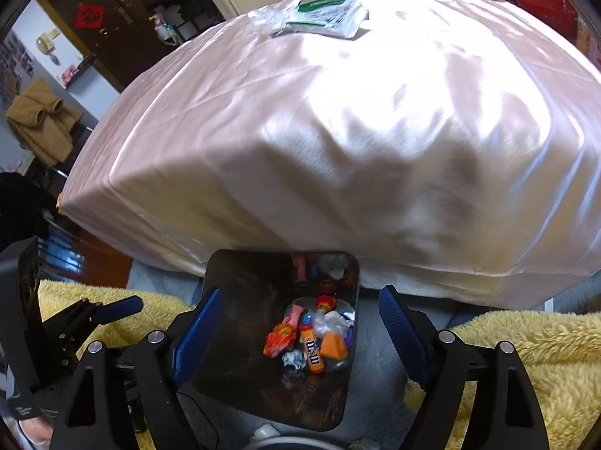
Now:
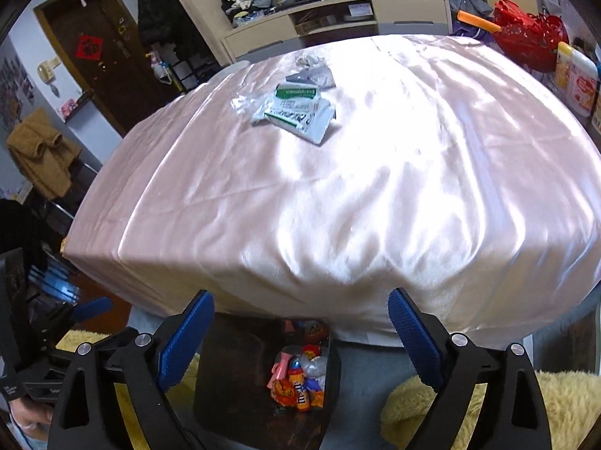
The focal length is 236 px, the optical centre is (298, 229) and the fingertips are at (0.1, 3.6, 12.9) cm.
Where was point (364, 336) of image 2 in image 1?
[391, 279]
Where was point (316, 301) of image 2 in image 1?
[355, 204]
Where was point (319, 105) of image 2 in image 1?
[350, 6]
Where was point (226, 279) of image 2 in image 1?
[237, 173]
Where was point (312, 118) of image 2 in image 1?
[343, 16]
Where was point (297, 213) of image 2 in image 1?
[333, 85]
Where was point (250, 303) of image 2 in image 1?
[264, 222]
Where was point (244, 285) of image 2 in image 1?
[260, 184]
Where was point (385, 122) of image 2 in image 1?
[421, 29]
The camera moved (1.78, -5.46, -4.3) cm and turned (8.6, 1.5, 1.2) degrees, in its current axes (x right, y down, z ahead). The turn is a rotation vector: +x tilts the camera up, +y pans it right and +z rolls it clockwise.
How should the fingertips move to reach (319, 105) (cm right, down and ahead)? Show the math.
In image 1: (350, 6)
Lens distortion: too large to triangulate
Depth by eye ≈ 20.2 cm
Right of the camera ≈ 1.9 cm
Down from the camera ≈ -11.9 cm
Offset = (right, down, depth) - fingertips = (1.9, -11.9, 20.2) - (0.1, 3.6, 12.9) = (1.8, -15.5, 7.3) cm
Between the fingers? no
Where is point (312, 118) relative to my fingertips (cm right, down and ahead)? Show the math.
In image 1: (343, 16)
Lens distortion: too large to triangulate
Depth by eye ≈ 20.6 cm
Right of the camera ≈ 1.3 cm
Down from the camera ≈ -10.6 cm
Offset = (right, down, depth) - fingertips = (1.3, -10.6, 20.6) - (0.1, 3.6, 12.9) = (1.2, -14.2, 7.7) cm
Between the fingers? no
